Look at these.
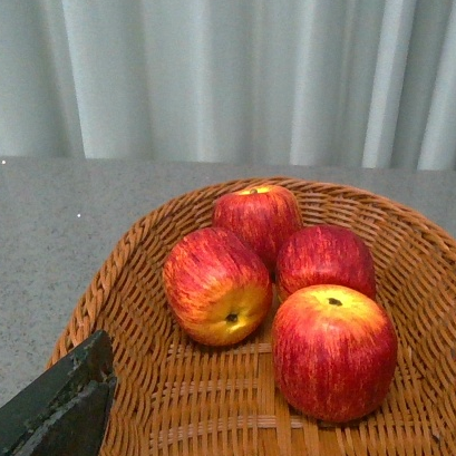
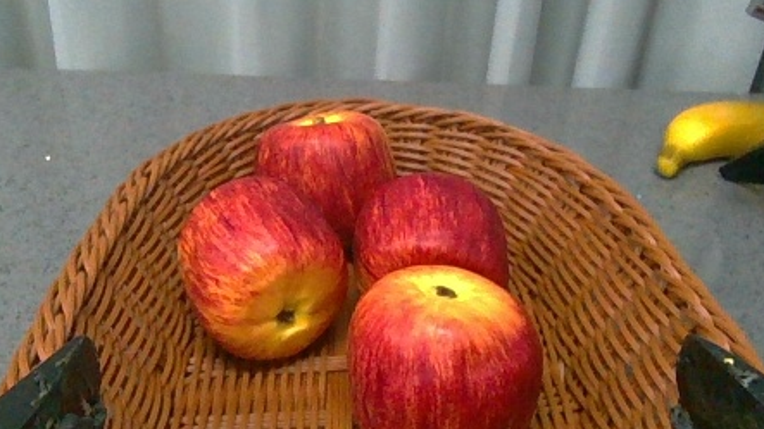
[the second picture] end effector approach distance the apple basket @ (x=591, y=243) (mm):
181
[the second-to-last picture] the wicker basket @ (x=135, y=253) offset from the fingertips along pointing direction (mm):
182
